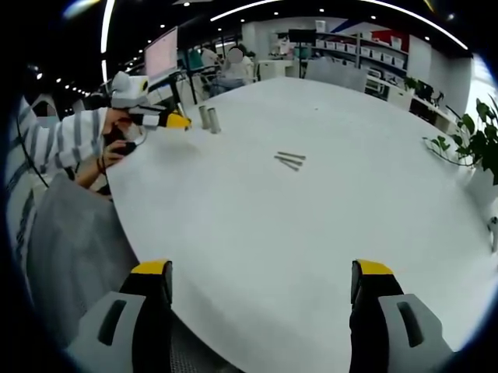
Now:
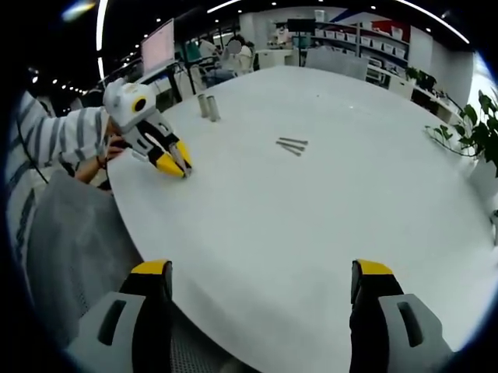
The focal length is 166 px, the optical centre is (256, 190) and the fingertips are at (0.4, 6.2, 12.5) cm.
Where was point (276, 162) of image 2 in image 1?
[274, 175]
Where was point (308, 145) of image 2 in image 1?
[306, 160]
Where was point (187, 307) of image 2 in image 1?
[184, 313]
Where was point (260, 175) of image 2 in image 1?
[258, 188]
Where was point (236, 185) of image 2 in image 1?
[234, 197]
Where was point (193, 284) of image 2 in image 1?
[193, 286]
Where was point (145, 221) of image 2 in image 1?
[144, 227]
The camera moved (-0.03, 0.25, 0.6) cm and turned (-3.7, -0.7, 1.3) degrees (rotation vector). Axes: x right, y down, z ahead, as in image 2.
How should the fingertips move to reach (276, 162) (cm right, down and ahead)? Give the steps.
In image 1: (274, 175)
Lens distortion: small
Without the rotation = (274, 175) rotated by (3.7, 0.7, -1.3) degrees = (276, 164)
Shift in y = 164 - 162 = 2 px, too small to triangulate
Estimated depth ≈ 25.5 cm
Right of the camera = (x - centre x) × depth / focal length = (276 - 256) × 25.5 / 166 = 3.1 cm
Down from the camera = (y - centre y) × depth / focal length = (162 - 190) × 25.5 / 166 = -4.3 cm
From the fingertips = (right, down, depth) - fingertips = (3.1, -4.3, 25.5) - (0.4, 6.2, 12.5) = (2.7, -10.5, 13.0) cm
Would closing now pinch that exact spot? no
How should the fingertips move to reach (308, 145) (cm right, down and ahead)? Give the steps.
In image 1: (306, 160)
Lens distortion: small
Without the rotation = (306, 160) rotated by (3.7, 0.7, -1.3) degrees = (308, 147)
Shift in y = 147 - 145 = 2 px, too small to triangulate
Estimated depth ≈ 27.5 cm
Right of the camera ≈ 9.1 cm
Down from the camera ≈ -7.9 cm
From the fingertips = (right, down, depth) - fingertips = (9.1, -7.9, 27.5) - (0.4, 6.2, 12.5) = (8.7, -14.1, 15.0) cm
Would closing now pinch that exact spot? no
